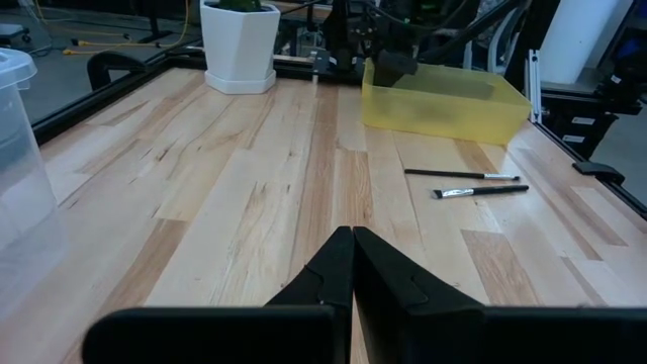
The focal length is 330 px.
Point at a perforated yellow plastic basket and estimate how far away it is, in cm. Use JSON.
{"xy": [452, 102], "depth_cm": 48.1}
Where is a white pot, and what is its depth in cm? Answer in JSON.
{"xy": [239, 33], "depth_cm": 53.0}
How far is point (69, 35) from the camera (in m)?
3.914
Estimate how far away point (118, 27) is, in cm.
439.3
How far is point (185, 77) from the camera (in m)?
0.648
